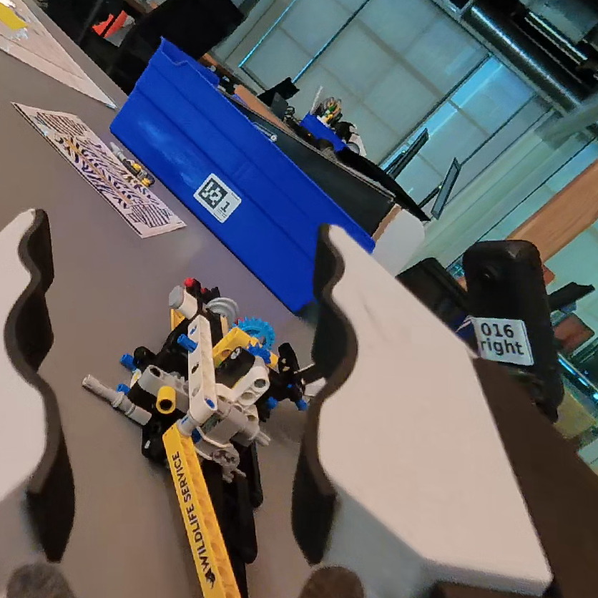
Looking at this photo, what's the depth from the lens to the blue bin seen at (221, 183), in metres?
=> Measured from the camera, the blue bin seen at (221, 183) is 0.542 m away.
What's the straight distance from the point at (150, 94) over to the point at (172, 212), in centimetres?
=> The estimated distance from the point at (172, 212) to the point at (150, 94) is 12.6 cm.
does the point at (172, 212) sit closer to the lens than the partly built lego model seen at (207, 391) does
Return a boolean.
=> false
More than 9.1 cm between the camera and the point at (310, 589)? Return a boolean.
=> false
